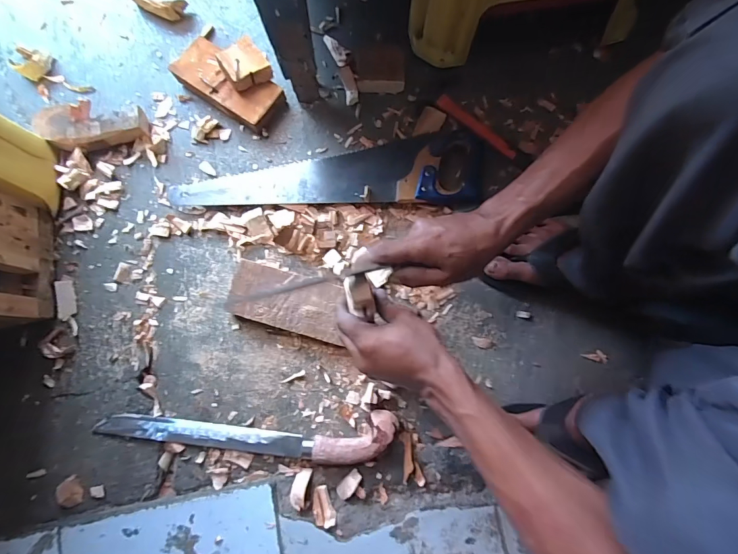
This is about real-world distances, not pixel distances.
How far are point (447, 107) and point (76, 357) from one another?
678mm

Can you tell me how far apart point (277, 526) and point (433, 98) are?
2.234 feet

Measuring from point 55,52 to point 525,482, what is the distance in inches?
36.78

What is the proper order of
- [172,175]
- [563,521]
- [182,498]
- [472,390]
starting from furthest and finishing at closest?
[172,175], [182,498], [472,390], [563,521]

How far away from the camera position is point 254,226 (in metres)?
0.602

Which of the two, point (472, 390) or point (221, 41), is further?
point (221, 41)

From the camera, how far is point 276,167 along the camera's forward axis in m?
0.617

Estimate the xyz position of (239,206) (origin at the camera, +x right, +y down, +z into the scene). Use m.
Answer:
(-0.201, -0.110, 0.612)

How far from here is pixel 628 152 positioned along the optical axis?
0.275m

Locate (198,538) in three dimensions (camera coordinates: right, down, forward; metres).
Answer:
(-0.230, 0.353, 0.539)

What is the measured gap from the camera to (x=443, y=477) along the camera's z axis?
1.791 feet

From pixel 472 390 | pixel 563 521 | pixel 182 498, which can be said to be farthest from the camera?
pixel 182 498

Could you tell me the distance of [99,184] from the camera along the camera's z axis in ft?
2.041

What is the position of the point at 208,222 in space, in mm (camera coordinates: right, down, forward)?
(-249, -86, 614)

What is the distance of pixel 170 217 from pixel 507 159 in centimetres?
53.5

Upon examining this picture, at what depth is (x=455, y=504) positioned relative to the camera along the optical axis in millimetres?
537

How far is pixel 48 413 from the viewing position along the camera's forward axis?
581 millimetres

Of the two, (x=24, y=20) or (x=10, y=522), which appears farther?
(x=24, y=20)

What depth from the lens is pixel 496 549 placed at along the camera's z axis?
0.517 metres

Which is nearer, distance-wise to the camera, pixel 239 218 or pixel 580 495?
pixel 580 495

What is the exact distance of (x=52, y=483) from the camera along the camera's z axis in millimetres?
567

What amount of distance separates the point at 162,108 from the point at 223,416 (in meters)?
0.503

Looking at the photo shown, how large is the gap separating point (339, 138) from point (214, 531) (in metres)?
0.600
